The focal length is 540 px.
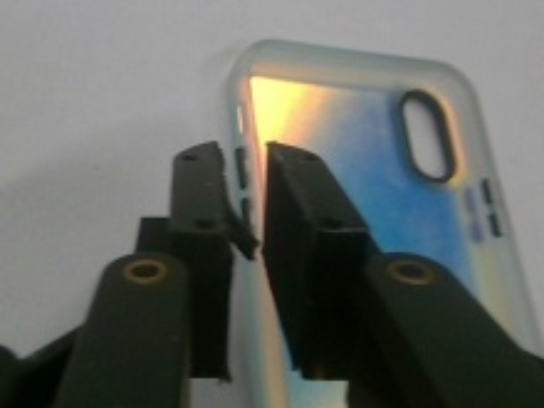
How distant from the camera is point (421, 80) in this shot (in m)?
0.176

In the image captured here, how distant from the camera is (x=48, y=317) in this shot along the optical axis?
10.5 centimetres

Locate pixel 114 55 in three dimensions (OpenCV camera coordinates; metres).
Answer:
(-0.040, -0.038, 0.133)

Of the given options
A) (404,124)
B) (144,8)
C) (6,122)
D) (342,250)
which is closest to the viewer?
(342,250)

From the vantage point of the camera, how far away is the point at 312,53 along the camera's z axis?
0.527 ft

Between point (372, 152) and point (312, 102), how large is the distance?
21 millimetres

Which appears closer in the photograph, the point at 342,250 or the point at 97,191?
the point at 342,250

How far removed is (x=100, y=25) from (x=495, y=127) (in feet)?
0.414

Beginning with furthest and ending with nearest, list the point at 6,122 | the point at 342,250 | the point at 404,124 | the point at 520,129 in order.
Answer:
the point at 520,129, the point at 404,124, the point at 6,122, the point at 342,250

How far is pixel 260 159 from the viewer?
0.439 feet

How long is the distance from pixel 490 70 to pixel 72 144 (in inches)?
5.58

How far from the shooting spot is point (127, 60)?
13.4 centimetres

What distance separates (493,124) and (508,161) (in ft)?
0.042

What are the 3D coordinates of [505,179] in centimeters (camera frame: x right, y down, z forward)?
(7.0, -0.8, 17.5)

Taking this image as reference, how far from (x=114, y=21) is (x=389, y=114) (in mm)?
84

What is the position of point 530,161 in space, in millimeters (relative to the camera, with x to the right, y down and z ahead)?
(80, -13, 182)

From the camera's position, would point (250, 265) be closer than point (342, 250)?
No

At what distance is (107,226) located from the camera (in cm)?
11.7

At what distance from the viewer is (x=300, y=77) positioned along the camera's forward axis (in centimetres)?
15.4

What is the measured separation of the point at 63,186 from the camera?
11.6 centimetres

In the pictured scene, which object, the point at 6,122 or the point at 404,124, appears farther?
the point at 404,124

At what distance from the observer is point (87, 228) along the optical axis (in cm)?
11.5

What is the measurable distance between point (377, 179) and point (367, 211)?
1.2cm
